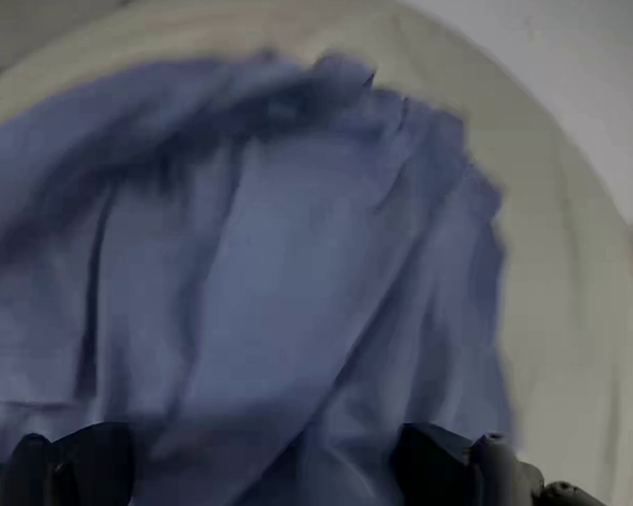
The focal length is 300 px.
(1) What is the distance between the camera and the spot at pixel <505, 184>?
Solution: 20.5 cm, roughly.
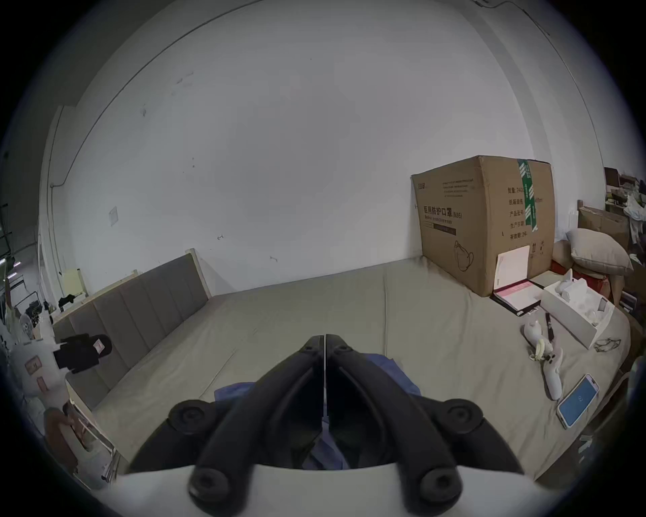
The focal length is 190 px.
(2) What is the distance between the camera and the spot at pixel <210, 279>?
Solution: 123.2 cm, roughly.
